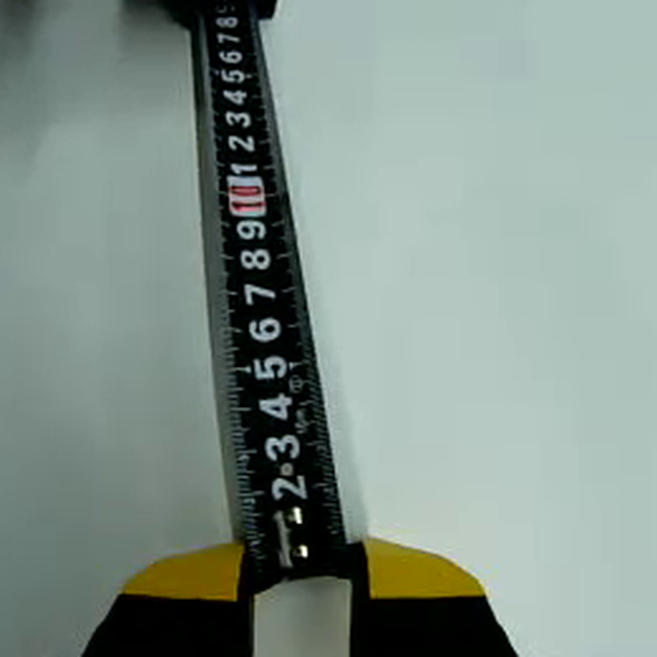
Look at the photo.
* **the black tape measure distance from lens:** 12.2cm.
* **the black tape measure width across:** 2.3cm.
